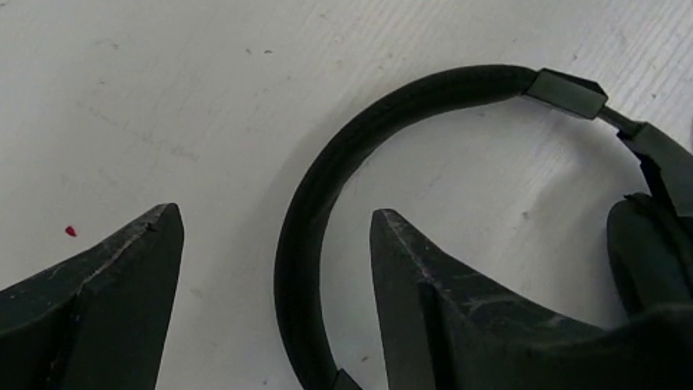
Q1. Were the photo reflected across its vertical midline, where would the earcup end up, left or right?
A1. left

Q2. Which way should a virtual pan shift the view, right or left, so that the earcup drifts toward the edge?
A2. left

Q3. To line up the gripper with the headphones, which way, right or left, should the headphones be moved in the camera's view?
A3. left

Q4. For a narrow frame that holds only half the photo, right or left, which half should go in so the headphones is included?
A4. right

